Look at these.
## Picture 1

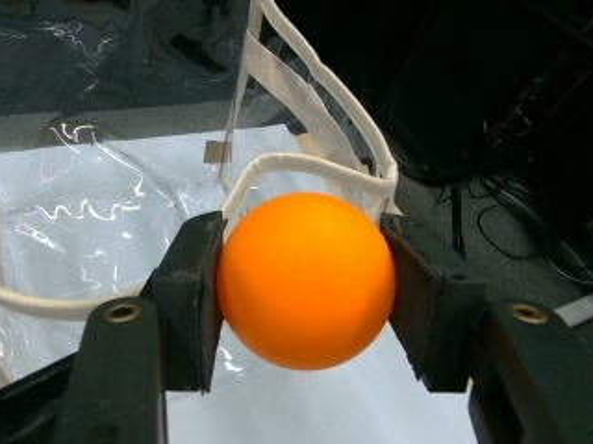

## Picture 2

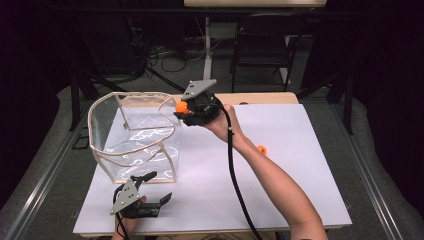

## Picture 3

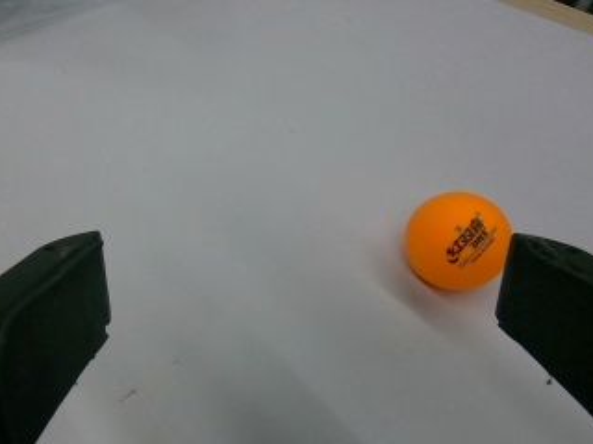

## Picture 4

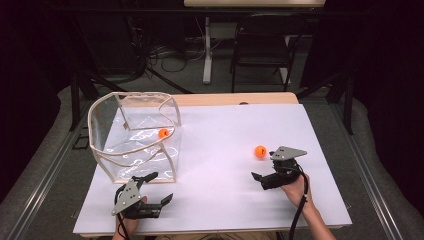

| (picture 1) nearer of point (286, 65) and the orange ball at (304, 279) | The orange ball at (304, 279) |
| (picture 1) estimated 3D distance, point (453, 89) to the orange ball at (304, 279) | 152 centimetres |
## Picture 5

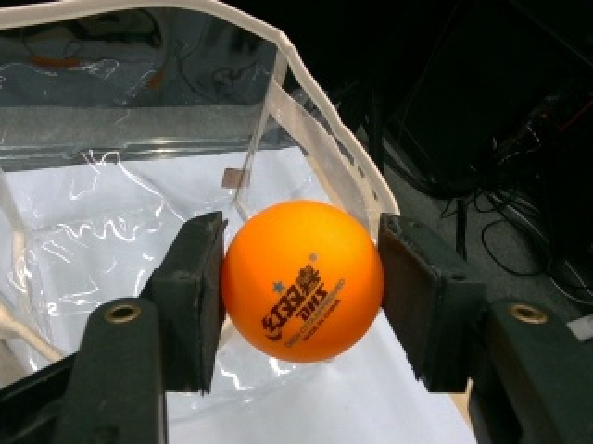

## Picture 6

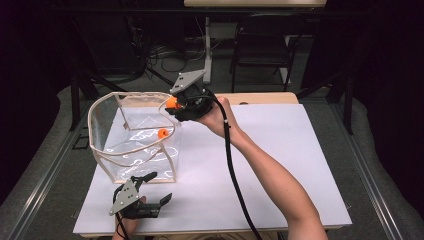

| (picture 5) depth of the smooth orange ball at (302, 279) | 9 centimetres |
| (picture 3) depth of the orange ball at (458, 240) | 15 centimetres |
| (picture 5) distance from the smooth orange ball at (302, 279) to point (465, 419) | 38 centimetres |
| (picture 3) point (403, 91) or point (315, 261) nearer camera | Point (315, 261) |
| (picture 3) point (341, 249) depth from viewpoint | 18 centimetres |
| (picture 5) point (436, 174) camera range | 163 centimetres |
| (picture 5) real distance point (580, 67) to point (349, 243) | 105 centimetres |
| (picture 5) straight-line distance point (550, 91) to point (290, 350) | 181 centimetres |
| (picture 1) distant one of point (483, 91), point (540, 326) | Point (483, 91) |
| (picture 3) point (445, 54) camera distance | 28 centimetres |
